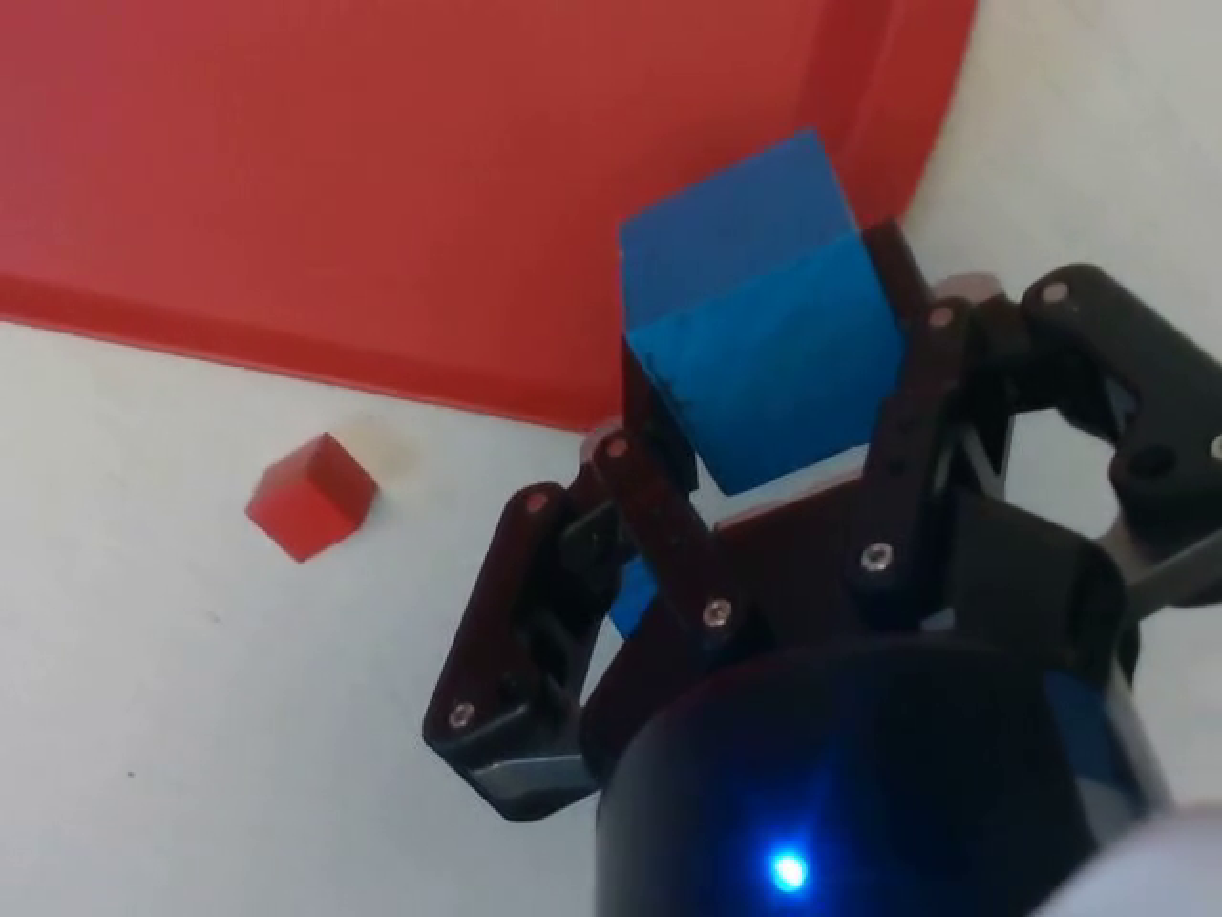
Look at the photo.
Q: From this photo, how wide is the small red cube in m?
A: About 0.039 m
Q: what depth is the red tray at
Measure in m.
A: About 0.362 m
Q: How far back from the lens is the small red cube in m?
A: About 0.401 m
